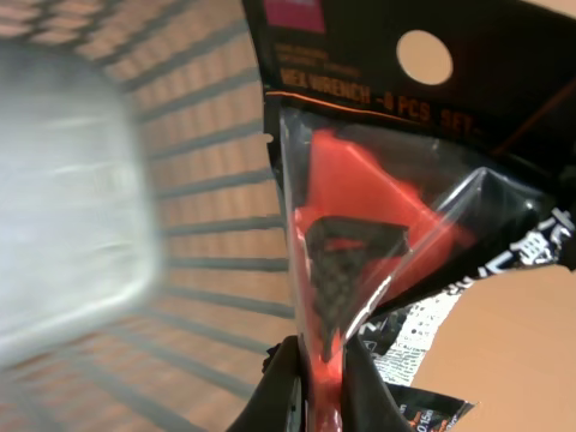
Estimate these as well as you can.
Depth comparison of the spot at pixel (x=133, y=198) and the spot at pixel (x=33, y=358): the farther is the spot at pixel (x=133, y=198).
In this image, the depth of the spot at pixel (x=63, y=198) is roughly 32 cm.
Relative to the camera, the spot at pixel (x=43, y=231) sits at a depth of 31 cm.
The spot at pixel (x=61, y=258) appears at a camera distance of 32 cm.
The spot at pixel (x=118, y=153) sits 35 cm from the camera.
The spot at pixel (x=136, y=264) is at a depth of 35 cm.
